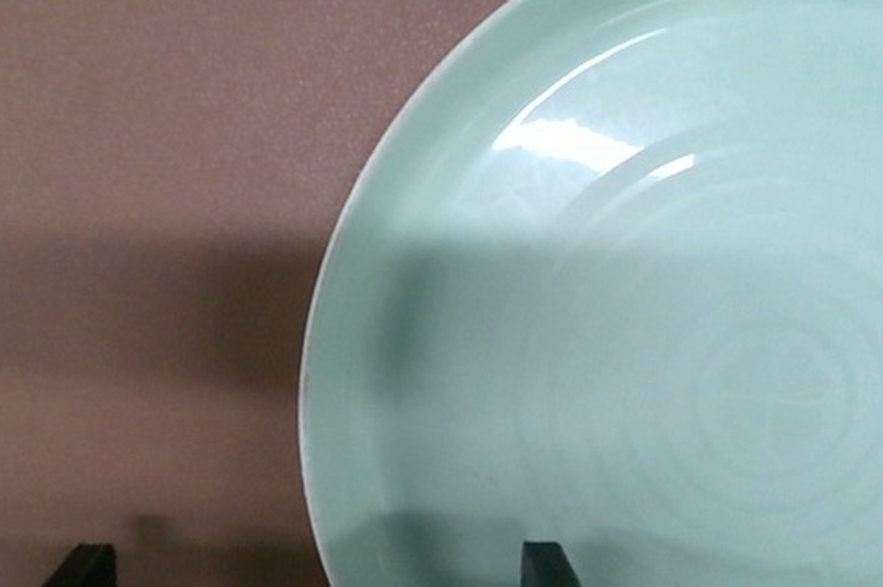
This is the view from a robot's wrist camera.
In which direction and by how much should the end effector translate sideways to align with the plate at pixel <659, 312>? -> Probably 6.8cm to the right.
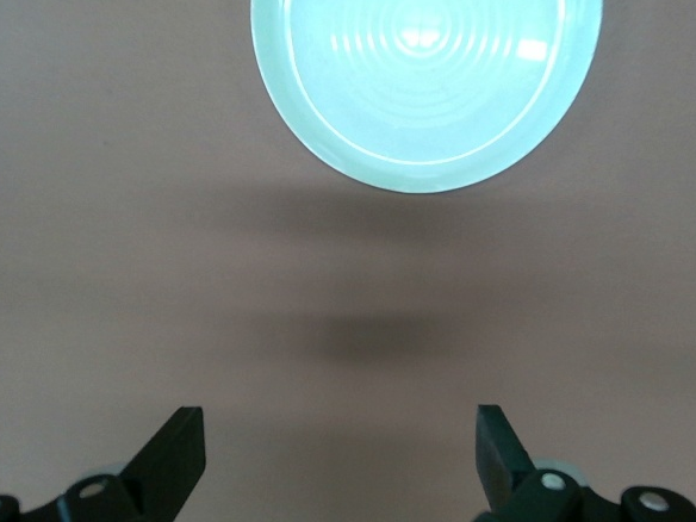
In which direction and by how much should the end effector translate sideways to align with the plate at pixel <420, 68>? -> Probably 3.9cm to the right.
